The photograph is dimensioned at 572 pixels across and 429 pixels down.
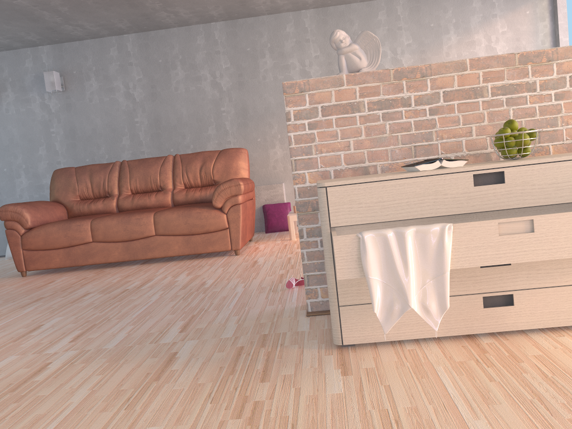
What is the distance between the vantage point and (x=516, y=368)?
149 cm

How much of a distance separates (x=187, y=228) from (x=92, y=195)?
141 centimetres

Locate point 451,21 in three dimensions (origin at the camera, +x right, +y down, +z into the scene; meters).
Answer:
(1.86, -2.17, 5.58)

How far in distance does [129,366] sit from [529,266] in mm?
1505

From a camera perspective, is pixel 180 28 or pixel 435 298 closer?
pixel 435 298

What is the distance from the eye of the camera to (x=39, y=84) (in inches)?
234

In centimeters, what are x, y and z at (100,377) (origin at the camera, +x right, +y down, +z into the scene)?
(-68, 59, 180)

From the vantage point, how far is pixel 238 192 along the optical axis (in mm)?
4153

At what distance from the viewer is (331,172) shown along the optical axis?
2.20 m

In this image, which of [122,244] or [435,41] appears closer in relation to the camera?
[122,244]

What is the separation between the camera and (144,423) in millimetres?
1412

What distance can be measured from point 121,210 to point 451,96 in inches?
142

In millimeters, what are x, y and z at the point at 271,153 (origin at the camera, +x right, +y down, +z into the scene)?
(-168, -722, 5848)

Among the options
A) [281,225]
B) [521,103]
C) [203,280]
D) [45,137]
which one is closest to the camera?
[521,103]

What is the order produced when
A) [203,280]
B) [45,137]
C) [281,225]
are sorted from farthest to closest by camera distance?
[45,137]
[281,225]
[203,280]

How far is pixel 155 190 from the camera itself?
16.2 feet

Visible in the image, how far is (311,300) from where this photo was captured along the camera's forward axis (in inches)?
88.8

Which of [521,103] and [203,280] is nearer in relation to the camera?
[521,103]

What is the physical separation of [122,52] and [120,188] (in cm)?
192

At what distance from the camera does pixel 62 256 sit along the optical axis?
4313 mm

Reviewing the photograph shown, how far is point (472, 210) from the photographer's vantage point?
5.65ft

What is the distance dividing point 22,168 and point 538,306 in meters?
6.04

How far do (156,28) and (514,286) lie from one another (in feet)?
17.1
